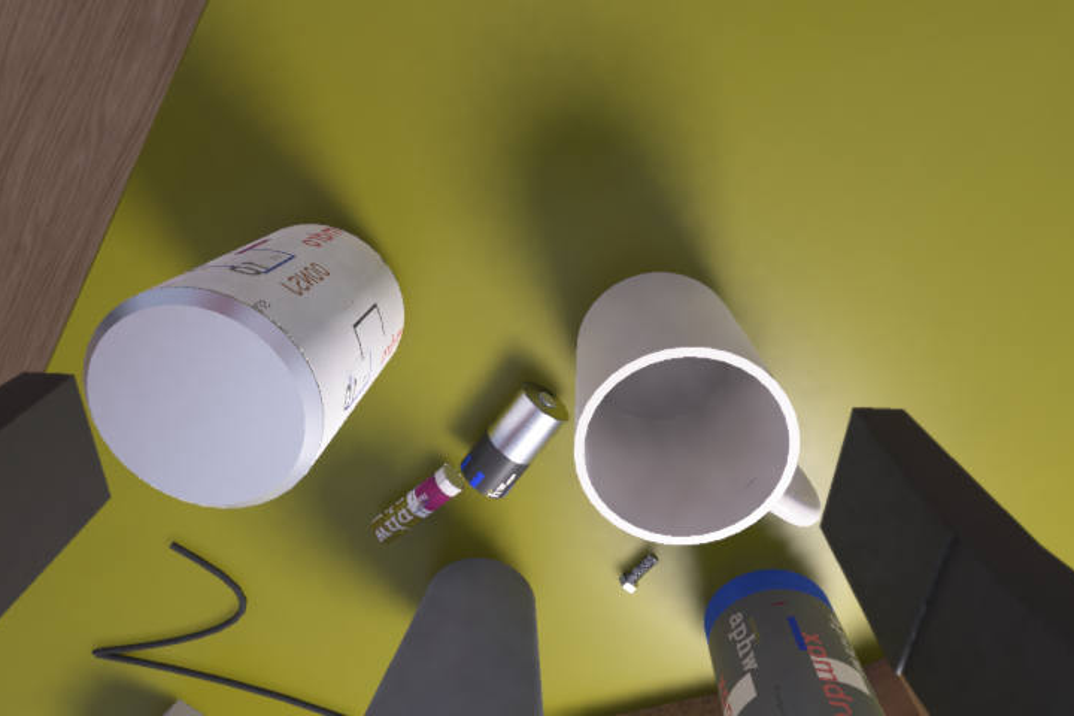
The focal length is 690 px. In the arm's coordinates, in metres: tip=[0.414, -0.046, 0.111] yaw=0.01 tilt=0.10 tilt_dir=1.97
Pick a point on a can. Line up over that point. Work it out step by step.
Can: at (243, 364)
Going straight down, the gripper lands at: (544, 211)
Offset right in the picture ≈ -0.081 m
Offset up in the picture ≈ -0.030 m
Picture right, in the arm's axes = (cos(yaw), sin(yaw)) = (cos(0.01), sin(0.01)) = (1.000, 0.010)
Picture up, in the arm's axes = (-sin(yaw), cos(yaw)) = (-0.010, 1.000)
Move = offset right × picture right + offset up × picture up = -0.081 × (1.000, 0.010) + (-0.030) × (-0.010, 1.000) = (-0.081, -0.031) m
Goal = tip + move = (0.414, -0.046) + (-0.081, -0.031) = (0.333, -0.077) m
Distance to move = √((-0.081)² + (-0.031)²) = 0.087 m
Lined up to begin with (within 0.02 m)? 0.087 ≥ 0.02, so no
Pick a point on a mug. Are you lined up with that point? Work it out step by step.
Mug: at (682, 416)
Going straight down, the gripper lands at: (544, 211)
Offset right in the picture ≈ 0.066 m
Offset up in the picture ≈ -0.089 m
Picture right, in the arm's axes = (cos(yaw), sin(yaw)) = (cos(0.01), sin(0.01)) = (1.000, 0.010)
Picture up, in the arm's axes = (-sin(yaw), cos(yaw)) = (-0.010, 1.000)
Move = offset right × picture right + offset up × picture up = 0.066 × (1.000, 0.010) + (-0.089) × (-0.010, 1.000) = (0.067, -0.088) m
Goal = tip + move = (0.414, -0.046) + (0.067, -0.088) = (0.481, -0.134) m
Distance to move = √(0.067² + (-0.088)²) = 0.111 m
Lined up (within 0.02 m)? 0.111 ≥ 0.02, so no
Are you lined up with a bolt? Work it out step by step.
Bolt: at (637, 573)
Going straight down, the gripper lands at: (544, 211)
Offset right in the picture ≈ 0.053 m
Offset up in the picture ≈ -0.176 m
Picture right, in the arm's axes = (cos(yaw), sin(yaw)) = (cos(0.01), sin(0.01)) = (1.000, 0.010)
Picture up, in the arm's axes = (-sin(yaw), cos(yaw)) = (-0.010, 1.000)
Move = offset right × picture right + offset up × picture up = 0.053 × (1.000, 0.010) + (-0.176) × (-0.010, 1.000) = (0.055, -0.175) m
Goal = tip + move = (0.414, -0.046) + (0.055, -0.175) = (0.469, -0.221) m
Distance to move = √(0.055² + (-0.175)²) = 0.183 m
Lined up (within 0.02 m)? 0.183 ≥ 0.02, so no
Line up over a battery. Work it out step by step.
Battery: at (513, 440)
Going straight down, the gripper lands at: (544, 211)
Offset right in the picture ≈ -0.009 m
Offset up in the picture ≈ -0.095 m
Picture right, in the arm's axes = (cos(yaw), sin(yaw)) = (cos(0.01), sin(0.01)) = (1.000, 0.010)
Picture up, in the arm's axes = (-sin(yaw), cos(yaw)) = (-0.010, 1.000)
Move = offset right × picture right + offset up × picture up = -0.009 × (1.000, 0.010) + (-0.095) × (-0.010, 1.000) = (-0.008, -0.095) m
Goal = tip + move = (0.414, -0.046) + (-0.008, -0.095) = (0.406, -0.141) m
Distance to move = √((-0.008)² + (-0.095)²) = 0.095 m
Lined up to begin with (within 0.02 m)? 0.095 ≥ 0.02, so no
